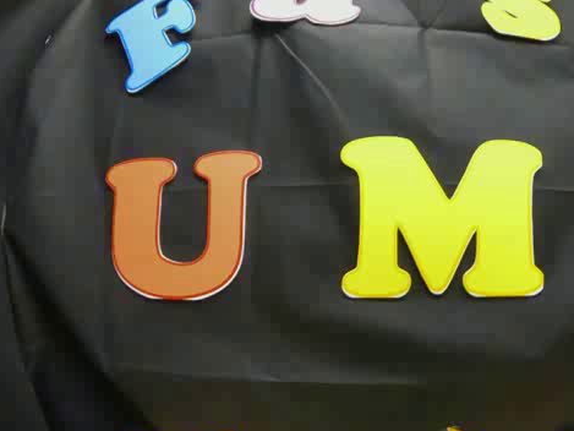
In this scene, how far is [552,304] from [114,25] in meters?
1.166

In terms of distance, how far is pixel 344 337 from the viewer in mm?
609

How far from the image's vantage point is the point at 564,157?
0.602 meters

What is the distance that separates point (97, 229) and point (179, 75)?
1.257 feet

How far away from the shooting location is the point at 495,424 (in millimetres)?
544

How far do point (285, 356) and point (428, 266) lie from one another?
298 millimetres

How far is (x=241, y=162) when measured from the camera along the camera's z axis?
69.7 centimetres

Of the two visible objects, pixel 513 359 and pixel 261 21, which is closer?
pixel 513 359

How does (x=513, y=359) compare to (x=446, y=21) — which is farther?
(x=446, y=21)

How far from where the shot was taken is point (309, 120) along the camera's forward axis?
689 millimetres

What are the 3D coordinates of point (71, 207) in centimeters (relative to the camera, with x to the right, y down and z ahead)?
(-42.6, -3.6, 69.4)

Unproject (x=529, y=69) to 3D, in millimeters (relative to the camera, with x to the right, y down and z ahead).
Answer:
(475, -373, 650)

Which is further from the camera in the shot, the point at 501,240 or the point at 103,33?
the point at 103,33

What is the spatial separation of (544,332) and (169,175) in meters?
0.757

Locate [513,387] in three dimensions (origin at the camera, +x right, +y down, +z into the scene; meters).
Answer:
(0.401, 0.338, 0.547)

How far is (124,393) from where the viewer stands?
0.644m

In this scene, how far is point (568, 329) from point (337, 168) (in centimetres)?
53.3

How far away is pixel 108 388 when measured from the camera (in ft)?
2.159

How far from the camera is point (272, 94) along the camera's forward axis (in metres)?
0.716

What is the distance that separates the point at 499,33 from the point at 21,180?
41.17 inches

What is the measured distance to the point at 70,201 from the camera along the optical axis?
27.39 inches
